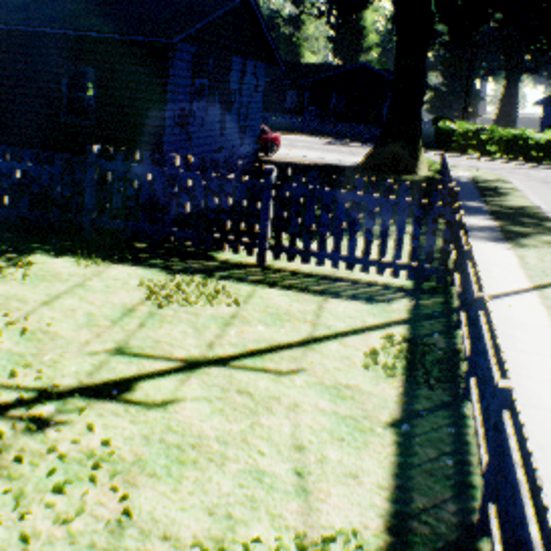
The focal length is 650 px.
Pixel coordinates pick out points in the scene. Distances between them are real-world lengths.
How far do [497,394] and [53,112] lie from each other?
16.1 meters

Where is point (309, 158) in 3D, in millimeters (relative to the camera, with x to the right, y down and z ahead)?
(1890, -6449, 34012)

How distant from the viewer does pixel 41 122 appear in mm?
18159

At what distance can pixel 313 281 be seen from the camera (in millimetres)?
12115

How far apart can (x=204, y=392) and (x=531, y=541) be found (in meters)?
4.38

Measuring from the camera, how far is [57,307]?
971 centimetres

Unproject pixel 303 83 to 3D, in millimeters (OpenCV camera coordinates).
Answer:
(2903, -19456, 62410)

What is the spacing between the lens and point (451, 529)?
18.6ft

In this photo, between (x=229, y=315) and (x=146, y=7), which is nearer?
(x=229, y=315)

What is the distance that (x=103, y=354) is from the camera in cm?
833

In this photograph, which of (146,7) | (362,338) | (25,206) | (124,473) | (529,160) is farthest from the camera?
(529,160)

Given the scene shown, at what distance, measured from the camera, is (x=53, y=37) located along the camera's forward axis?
17.4 m

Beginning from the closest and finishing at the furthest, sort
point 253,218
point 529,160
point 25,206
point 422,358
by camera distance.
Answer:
point 422,358 < point 253,218 < point 25,206 < point 529,160

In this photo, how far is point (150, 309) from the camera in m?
9.96

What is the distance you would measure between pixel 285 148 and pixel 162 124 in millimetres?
21474

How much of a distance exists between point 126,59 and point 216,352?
37.4 ft

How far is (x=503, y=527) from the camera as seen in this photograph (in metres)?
4.97

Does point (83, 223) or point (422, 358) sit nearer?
point (422, 358)

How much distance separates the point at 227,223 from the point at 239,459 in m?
7.16

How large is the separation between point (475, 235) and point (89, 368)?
12225 millimetres

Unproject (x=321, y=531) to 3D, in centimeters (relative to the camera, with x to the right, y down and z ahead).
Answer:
(39, 197, 552)

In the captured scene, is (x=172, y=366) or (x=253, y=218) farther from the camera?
(x=253, y=218)

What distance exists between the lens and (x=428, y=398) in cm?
792
